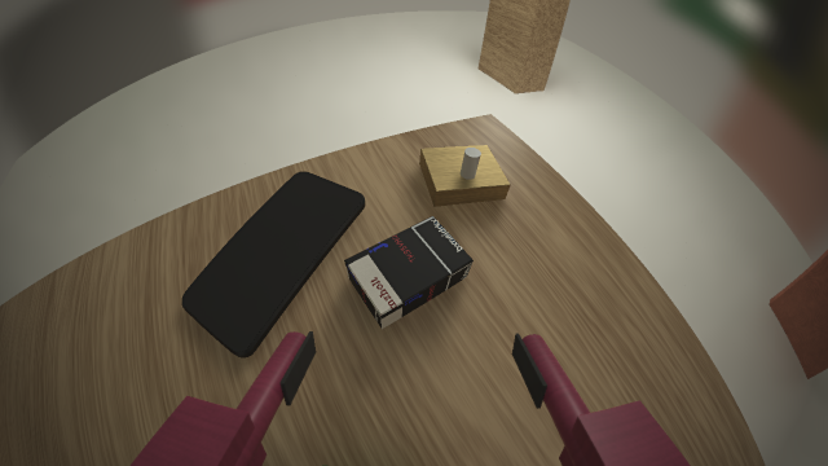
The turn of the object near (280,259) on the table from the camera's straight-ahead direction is 22 degrees.
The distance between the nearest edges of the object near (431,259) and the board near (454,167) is 0.03 m.
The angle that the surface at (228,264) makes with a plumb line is 90 degrees.
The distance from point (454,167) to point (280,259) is 0.15 m.
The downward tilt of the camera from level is 52 degrees.
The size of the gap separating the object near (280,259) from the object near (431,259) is 0.02 m.
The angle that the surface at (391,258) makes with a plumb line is 90 degrees.
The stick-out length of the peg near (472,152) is 0.02 m.
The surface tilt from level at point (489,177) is 0 degrees.
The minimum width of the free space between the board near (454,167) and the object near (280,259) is 0.05 m.
